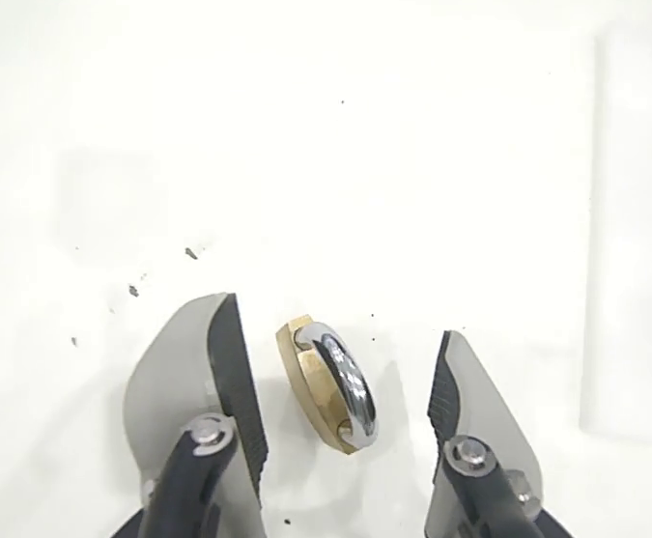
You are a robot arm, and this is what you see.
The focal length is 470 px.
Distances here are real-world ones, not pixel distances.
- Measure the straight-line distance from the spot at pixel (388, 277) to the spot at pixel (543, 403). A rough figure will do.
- They're about 9 centimetres apart.
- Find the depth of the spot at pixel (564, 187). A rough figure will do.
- Maybe 21 centimetres.
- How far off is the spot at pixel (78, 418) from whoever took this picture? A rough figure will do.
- It's roughly 15 centimetres from the lens.
